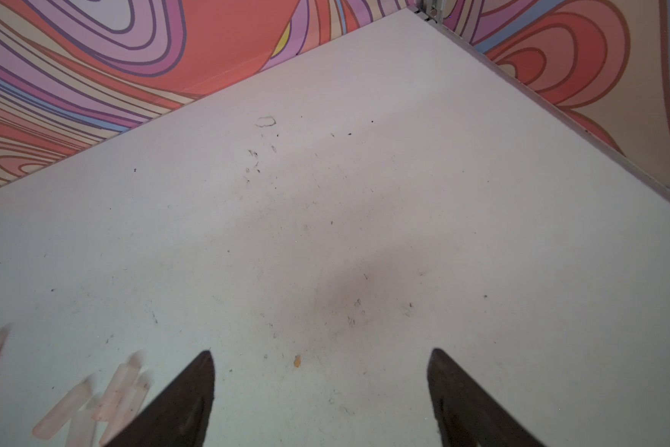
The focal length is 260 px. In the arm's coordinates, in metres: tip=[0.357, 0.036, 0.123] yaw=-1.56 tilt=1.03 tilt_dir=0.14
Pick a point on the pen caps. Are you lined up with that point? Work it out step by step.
Pen caps: pixel (119, 385)
Spot straight below the gripper: (346, 374)
Offset right in the picture ≈ -0.192 m
Offset up in the picture ≈ -0.006 m
Picture right, in the arm's axes = (cos(yaw), sin(yaw)) = (cos(-1.56), sin(-1.56)) = (0.011, -1.000)
Picture up, in the arm's axes = (-sin(yaw), cos(yaw)) = (1.000, 0.011)
Move = offset right * picture right + offset up * picture up = -0.192 * (0.011, -1.000) + (-0.006) * (1.000, 0.011) = (-0.008, 0.192) m
New position = tip + move = (0.357, 0.036) + (-0.008, 0.192) = (0.349, 0.228) m
Length of the move = sqrt((-0.008)^2 + 0.192^2) = 0.192 m
Lined up (within 0.02 m)? 0.192 >= 0.02, so no
